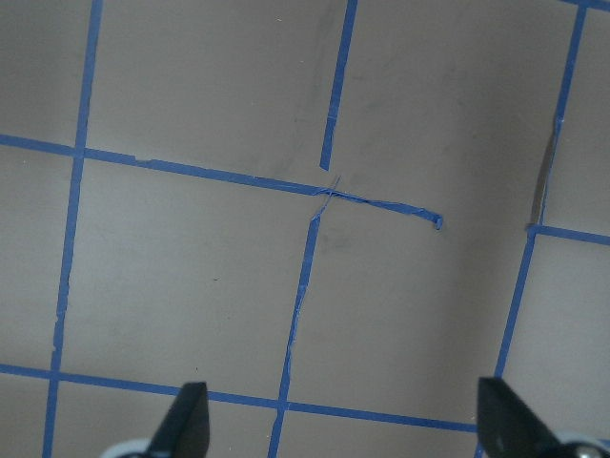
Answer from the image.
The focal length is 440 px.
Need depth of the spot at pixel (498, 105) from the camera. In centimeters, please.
about 46.0 centimeters
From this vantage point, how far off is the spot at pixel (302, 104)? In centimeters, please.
about 44.7 centimeters
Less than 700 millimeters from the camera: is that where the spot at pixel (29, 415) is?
yes
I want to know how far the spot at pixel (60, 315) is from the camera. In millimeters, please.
about 460 millimeters
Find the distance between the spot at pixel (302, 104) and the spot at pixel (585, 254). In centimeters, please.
about 35.2 centimeters
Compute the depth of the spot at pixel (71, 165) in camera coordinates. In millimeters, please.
about 440 millimeters
